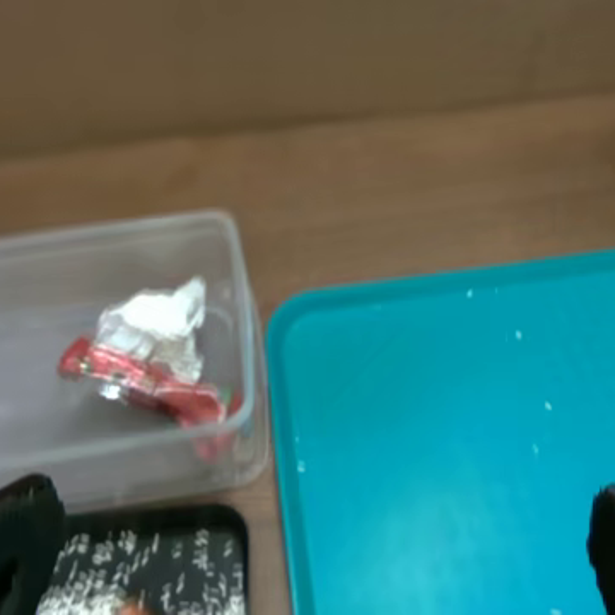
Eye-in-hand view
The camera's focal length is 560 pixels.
fingertips to the shallow black rectangular tray at x=228, y=523: left 72 mm; down 243 mm; forward 220 mm
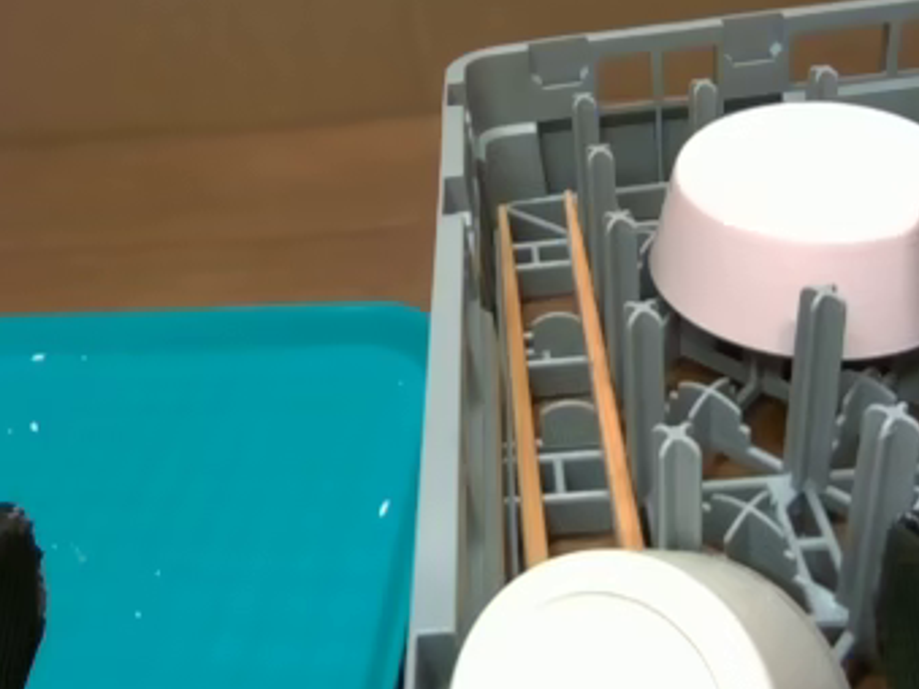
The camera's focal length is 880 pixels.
fingertips to the cup at x=641, y=644: right 30 mm; down 47 mm; forward 29 mm
